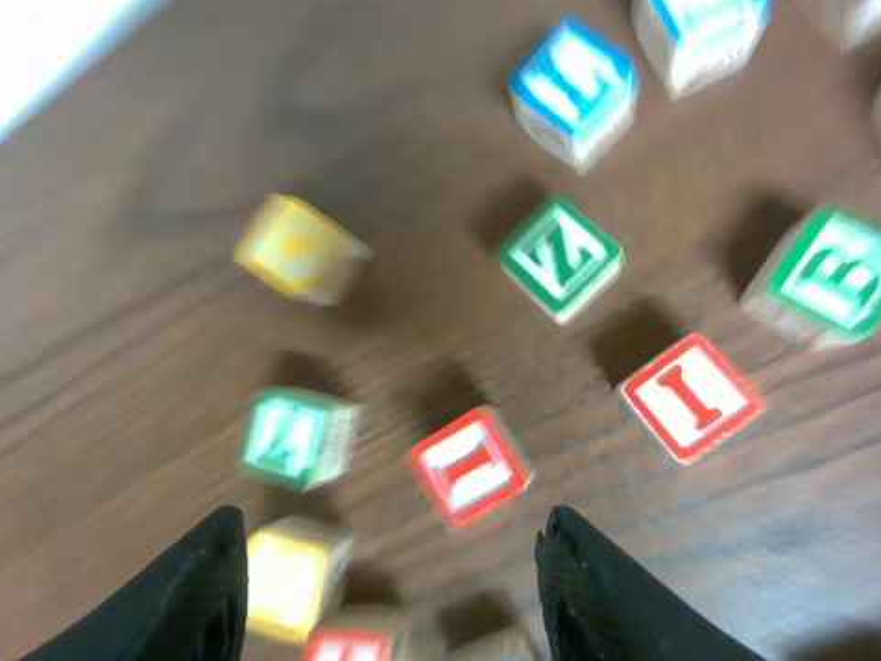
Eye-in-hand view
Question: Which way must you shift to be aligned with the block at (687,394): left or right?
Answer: right

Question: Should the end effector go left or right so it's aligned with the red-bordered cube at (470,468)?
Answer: right

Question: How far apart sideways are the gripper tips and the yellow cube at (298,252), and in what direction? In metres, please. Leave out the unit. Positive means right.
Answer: -0.033

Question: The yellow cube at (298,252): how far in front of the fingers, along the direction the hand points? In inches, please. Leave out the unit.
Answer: 5.7

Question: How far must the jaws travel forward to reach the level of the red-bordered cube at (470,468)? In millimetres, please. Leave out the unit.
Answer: 87

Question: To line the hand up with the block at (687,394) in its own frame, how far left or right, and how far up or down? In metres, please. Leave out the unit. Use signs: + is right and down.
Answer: [0.092, 0.025]

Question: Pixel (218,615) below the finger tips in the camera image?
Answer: yes

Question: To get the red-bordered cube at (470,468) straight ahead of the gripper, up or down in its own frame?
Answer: down

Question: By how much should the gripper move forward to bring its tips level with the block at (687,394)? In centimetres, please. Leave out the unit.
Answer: 8.4

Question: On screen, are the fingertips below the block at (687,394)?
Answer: yes

